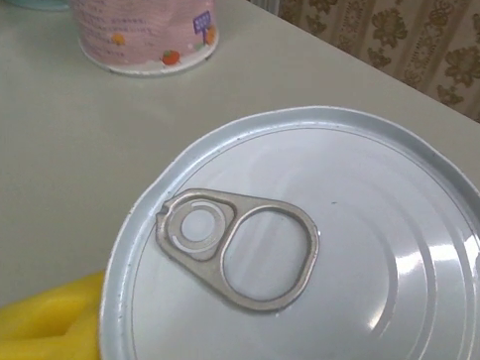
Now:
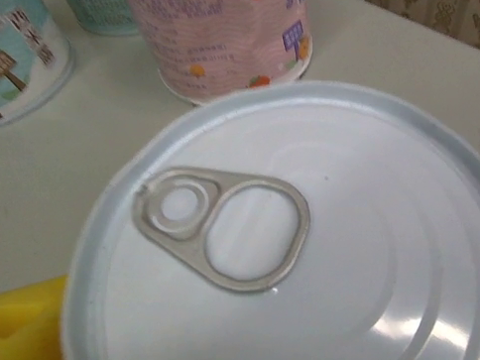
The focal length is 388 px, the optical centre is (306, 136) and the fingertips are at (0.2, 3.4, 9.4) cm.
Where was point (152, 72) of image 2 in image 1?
[70, 42]
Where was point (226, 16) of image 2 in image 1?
out of view
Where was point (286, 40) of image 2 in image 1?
[196, 24]
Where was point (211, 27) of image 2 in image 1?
[135, 2]
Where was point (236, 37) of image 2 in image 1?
[155, 14]
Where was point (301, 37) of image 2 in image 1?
[209, 25]
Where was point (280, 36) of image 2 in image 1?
[191, 20]
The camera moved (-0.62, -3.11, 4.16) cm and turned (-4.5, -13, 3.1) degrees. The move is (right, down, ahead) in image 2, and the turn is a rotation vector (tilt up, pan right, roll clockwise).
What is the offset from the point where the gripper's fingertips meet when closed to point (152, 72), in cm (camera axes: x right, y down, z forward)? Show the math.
In image 1: (70, 42)
Lens distortion: small
Without the rotation = (70, 42) rotated by (4.5, 13, -3.1) degrees = (169, 30)
Shift in y = 30 - 72 = -42 px
Pixels from centre = 30 - 136 = -106 px
Depth = (focal length * move down - pixels from centre * move ahead) / shift = (388 * (-3.11) - (-106) * 4.16) / (-42) = (-1206.68 - (-440.96)) / (-42) = -765.72 / (-42) = 18.2 cm
Right of the camera = (x - centre x) * depth / focal length = (152 - 306) * 18.2 / 388 = -7.2 cm
Down from the camera = (y - centre y) * depth / focal length = (72 - 136) * 18.2 / 388 = -3.0 cm
Offset = (right, down, depth) - fingertips = (-7.2, -3.0, 18.2) - (0.2, 3.4, 9.4) = (-7.4, -6.4, 8.8) cm
Would closing now pinch that exact spot? no
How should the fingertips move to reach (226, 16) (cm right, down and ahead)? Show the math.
In image 1: out of view, so can't triangulate
Depth ~ 13.3 cm
Right of the camera = (x - centre x) * depth / focal length = (226 - 306) * 13.3 / 388 = -2.7 cm
Down from the camera = (y - centre y) * depth / focal length = (16 - 136) * 13.3 / 388 = -4.1 cm
Offset = (right, down, depth) - fingertips = (-2.7, -4.1, 13.3) - (0.2, 3.4, 9.4) = (-2.9, -7.5, 3.9) cm
Would closing now pinch that exact spot? no
